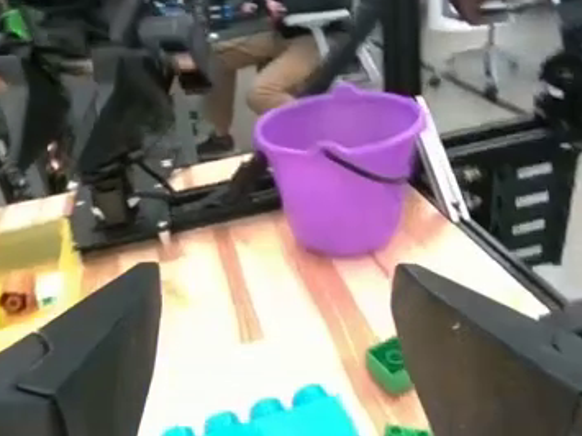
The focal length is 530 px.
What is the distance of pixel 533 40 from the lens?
12.610ft

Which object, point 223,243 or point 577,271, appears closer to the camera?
point 223,243

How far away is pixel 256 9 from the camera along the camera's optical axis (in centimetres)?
199.9

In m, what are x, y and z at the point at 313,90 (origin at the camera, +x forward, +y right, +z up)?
(0.607, 0.024, 0.145)

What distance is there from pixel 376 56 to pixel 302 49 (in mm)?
1675

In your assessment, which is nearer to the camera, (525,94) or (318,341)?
(318,341)

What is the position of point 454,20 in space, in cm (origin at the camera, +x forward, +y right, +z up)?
(318.9, 95.5, 116.6)

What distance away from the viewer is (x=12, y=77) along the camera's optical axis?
339 millimetres

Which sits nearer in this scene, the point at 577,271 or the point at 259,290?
the point at 259,290

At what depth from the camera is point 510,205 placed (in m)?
0.74

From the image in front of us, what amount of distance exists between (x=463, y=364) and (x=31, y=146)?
12.87 inches

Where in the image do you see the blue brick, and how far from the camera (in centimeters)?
(256, 435), 34.5 centimeters

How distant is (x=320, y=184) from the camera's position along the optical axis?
488 mm

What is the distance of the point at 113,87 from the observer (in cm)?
30.7

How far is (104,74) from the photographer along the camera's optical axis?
0.31m

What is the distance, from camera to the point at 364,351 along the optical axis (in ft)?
1.45

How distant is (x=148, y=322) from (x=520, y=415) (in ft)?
0.19

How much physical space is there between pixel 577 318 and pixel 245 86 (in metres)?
2.51
